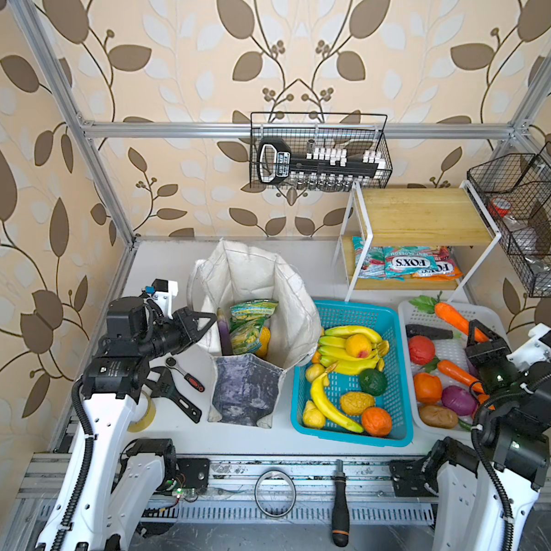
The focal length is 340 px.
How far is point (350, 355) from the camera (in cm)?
87.9
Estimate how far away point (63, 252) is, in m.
0.89
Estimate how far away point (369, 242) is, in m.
0.76
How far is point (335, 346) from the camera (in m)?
0.91
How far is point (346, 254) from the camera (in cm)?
96.9
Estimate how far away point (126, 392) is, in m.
0.49
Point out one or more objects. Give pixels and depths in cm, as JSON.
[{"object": "single yellow banana", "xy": [317, 390], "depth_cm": 80.5}, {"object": "Fox's candy bag", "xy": [404, 263], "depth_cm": 88.2}, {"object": "white wooden two-tier shelf", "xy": [393, 239], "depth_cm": 76.2}, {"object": "green avocado", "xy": [373, 382], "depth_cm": 83.1}, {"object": "black socket tool set", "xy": [324, 167], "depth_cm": 84.3}, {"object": "yellow lemon", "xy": [316, 369], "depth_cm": 86.0}]
